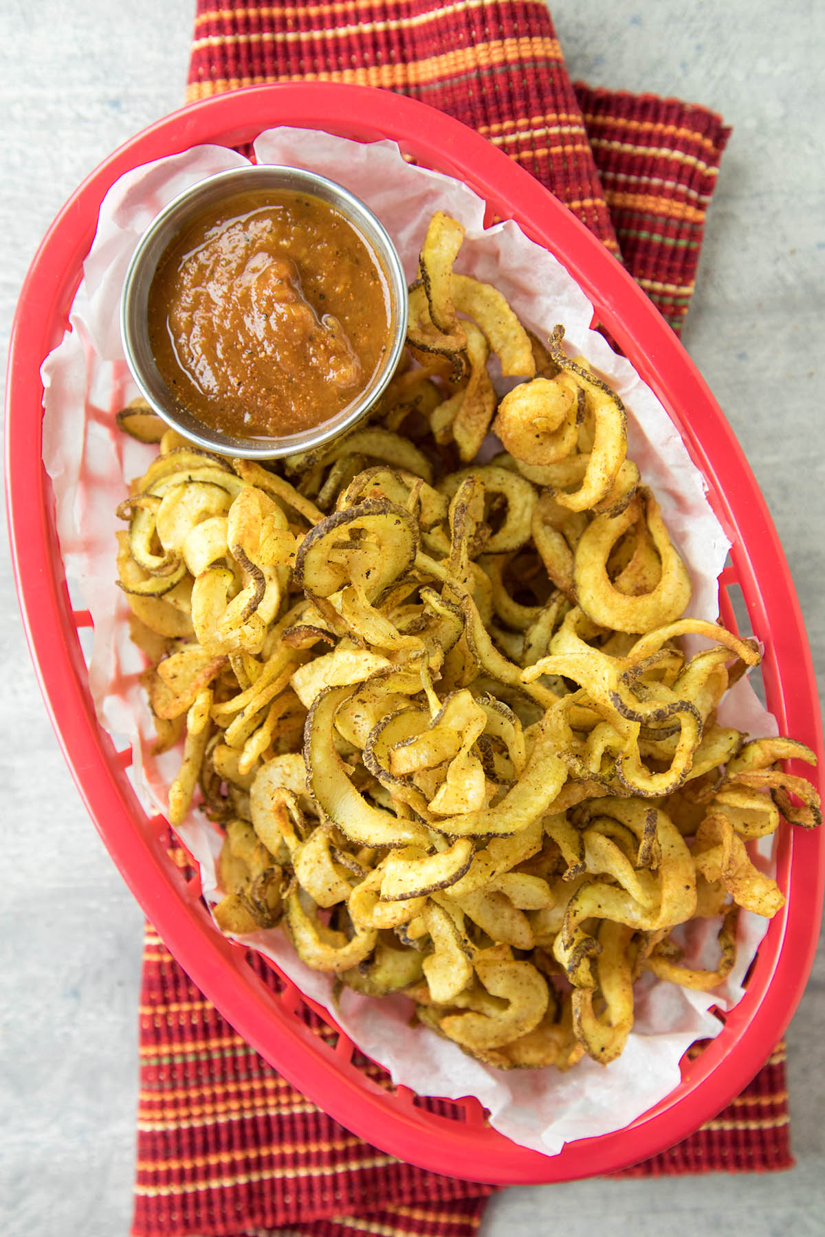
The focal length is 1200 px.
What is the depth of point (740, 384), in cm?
34.2
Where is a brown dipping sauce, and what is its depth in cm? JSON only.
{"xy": [267, 315], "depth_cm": 25.5}
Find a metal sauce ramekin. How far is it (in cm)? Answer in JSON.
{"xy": [155, 255], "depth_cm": 26.3}
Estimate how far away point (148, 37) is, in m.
0.34
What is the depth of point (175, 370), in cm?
26.4
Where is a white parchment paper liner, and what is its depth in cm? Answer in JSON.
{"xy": [117, 663], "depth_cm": 29.3}
